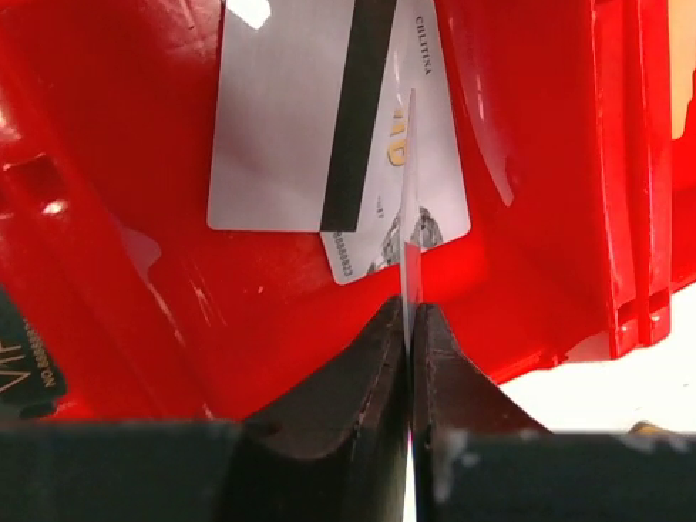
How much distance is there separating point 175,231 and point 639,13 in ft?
0.456

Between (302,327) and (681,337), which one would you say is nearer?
(302,327)

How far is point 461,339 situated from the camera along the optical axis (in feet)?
0.729

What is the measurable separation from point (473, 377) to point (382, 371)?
0.047 feet

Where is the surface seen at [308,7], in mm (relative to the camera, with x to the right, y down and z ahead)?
(-11, -71, 173)

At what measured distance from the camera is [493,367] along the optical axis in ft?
0.690

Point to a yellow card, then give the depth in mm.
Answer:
(689, 10), 209 mm

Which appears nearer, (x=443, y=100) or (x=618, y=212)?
(x=618, y=212)

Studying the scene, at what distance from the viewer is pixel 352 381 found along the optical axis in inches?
3.69

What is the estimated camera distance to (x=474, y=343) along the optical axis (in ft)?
0.719

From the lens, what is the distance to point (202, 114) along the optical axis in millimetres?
179

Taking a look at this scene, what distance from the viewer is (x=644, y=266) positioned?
6.14 inches

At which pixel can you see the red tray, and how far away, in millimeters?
[577, 179], 150 millimeters

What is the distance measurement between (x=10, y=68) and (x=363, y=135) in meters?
0.114

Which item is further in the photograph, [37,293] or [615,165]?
[615,165]

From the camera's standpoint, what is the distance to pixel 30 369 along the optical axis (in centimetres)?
19.9

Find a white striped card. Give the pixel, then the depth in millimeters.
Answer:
(289, 94), 182 millimeters

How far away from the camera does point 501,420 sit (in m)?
0.077

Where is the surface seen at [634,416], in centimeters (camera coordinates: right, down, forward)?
(15.8, 8.6, 32.3)

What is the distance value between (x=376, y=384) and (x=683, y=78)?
0.666ft
